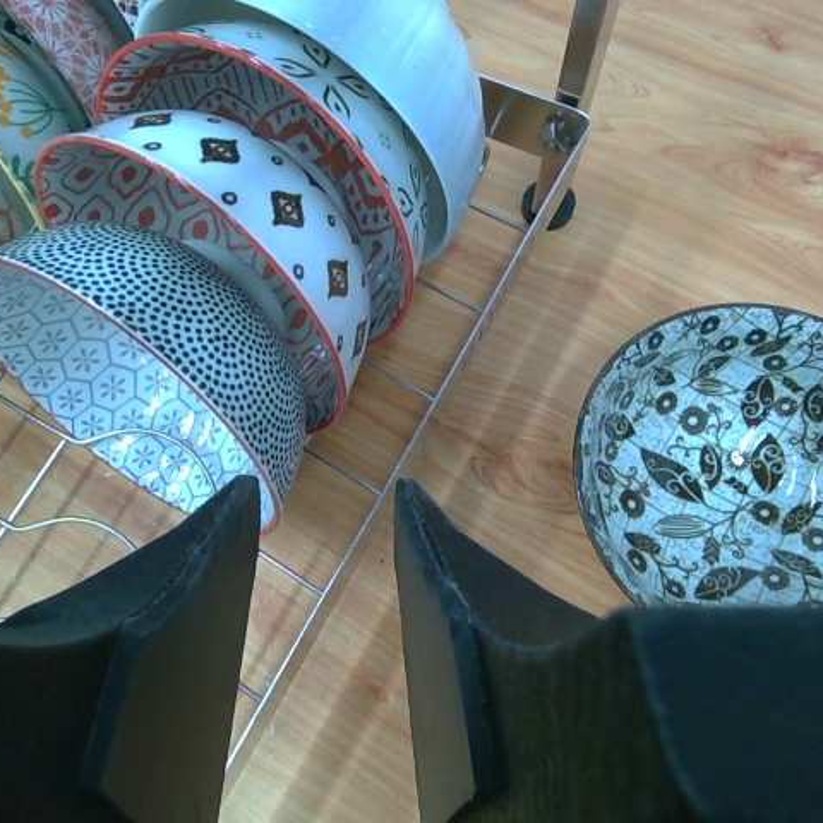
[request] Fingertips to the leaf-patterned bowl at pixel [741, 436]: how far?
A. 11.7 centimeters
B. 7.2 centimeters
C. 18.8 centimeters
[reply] C
